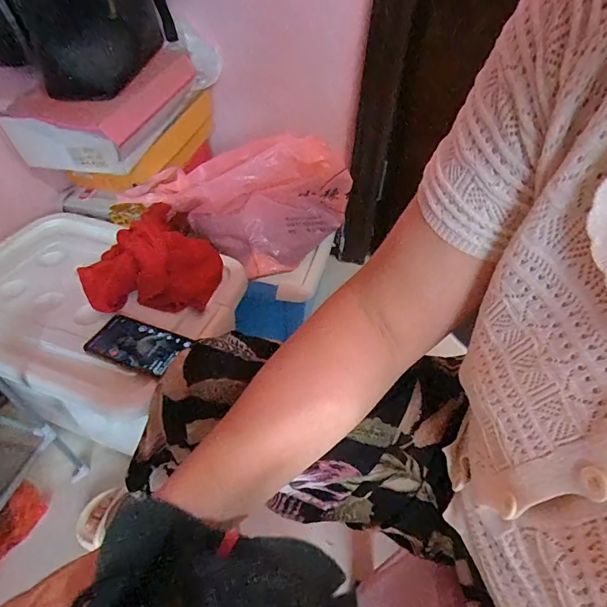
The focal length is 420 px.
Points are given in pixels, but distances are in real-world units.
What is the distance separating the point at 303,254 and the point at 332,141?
1.000 ft

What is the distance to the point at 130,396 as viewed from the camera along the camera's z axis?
21.74 inches

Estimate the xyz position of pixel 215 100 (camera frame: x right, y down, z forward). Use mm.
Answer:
(-215, -496, 1027)

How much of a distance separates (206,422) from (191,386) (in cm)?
3.1

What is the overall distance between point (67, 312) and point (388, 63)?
0.776 m

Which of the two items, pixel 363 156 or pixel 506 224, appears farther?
pixel 363 156

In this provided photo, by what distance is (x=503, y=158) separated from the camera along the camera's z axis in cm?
20.3

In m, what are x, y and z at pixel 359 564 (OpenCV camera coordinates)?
(0.091, 0.428, 0.689)

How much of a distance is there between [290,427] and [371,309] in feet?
0.328

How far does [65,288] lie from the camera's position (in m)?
0.713

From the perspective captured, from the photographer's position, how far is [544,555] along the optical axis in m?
0.216

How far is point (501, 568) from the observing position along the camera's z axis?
0.920 ft

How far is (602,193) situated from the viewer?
163mm

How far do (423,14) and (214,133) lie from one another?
0.554 m

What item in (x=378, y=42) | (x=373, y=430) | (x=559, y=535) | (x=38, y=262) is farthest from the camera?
(x=378, y=42)

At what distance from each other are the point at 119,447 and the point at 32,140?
0.594 meters

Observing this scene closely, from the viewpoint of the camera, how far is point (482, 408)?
10.08 inches

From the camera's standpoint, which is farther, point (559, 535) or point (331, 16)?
point (331, 16)

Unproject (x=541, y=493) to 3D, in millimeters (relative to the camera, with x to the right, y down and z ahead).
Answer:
(125, 100, 222)

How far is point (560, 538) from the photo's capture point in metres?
0.211

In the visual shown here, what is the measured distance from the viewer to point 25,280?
707 millimetres

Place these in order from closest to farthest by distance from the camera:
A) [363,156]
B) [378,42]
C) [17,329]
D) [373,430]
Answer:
[373,430]
[17,329]
[378,42]
[363,156]

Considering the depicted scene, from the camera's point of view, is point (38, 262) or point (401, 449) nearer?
point (401, 449)
